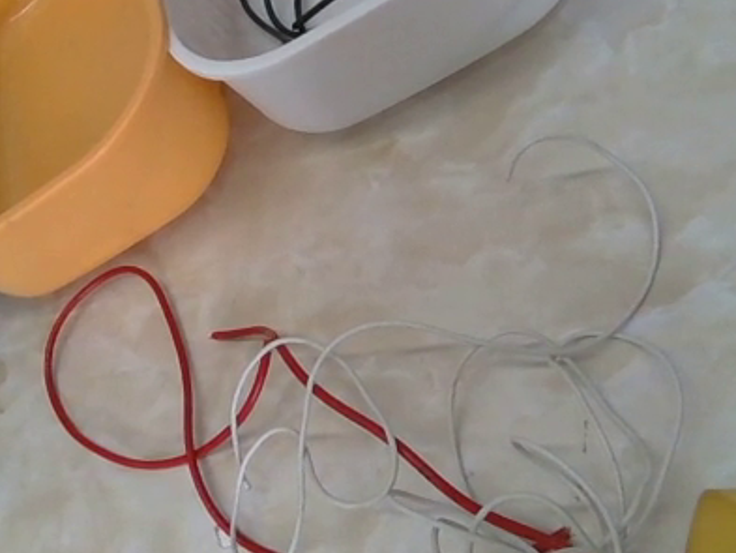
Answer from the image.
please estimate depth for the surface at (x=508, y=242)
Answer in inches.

10.0 inches

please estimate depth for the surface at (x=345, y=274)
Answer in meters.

0.275 meters

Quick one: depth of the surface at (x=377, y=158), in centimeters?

28.8 centimeters

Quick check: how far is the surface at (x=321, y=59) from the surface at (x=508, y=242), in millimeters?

88 millimeters

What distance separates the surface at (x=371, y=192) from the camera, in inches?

11.2 inches

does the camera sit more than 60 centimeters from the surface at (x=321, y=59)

no

